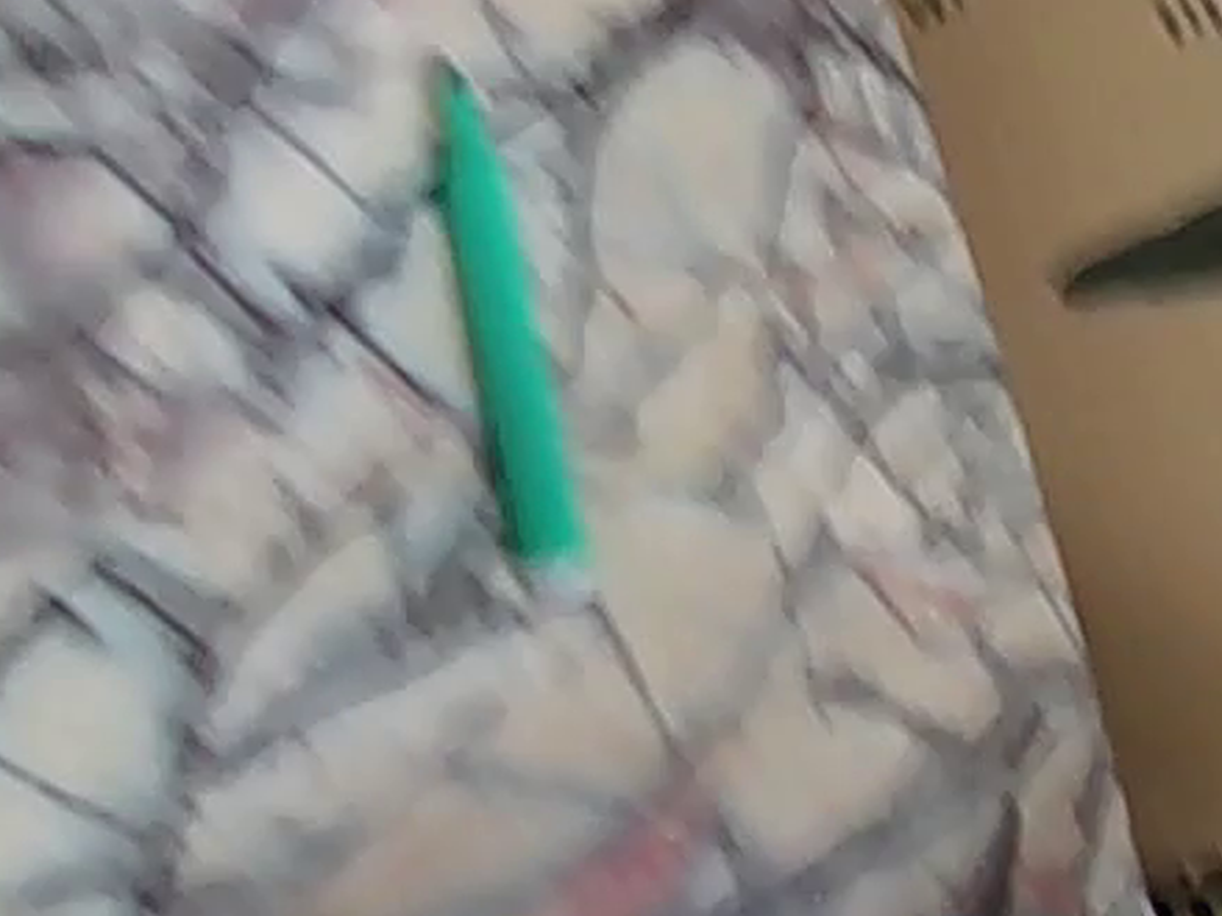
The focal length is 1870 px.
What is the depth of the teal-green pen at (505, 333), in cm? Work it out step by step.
True span ≈ 11.9 cm
Endpoints: (453, 69), (556, 585)
Apparent span = √((556 − 453)² + (585 − 69)²) = 526 px
Distance = focal length × true span / apparent span = 1870 × 11.9 / 526 = 42.3 cm
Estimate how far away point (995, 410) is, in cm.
65.2
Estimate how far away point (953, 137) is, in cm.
71.9
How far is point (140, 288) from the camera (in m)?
0.339
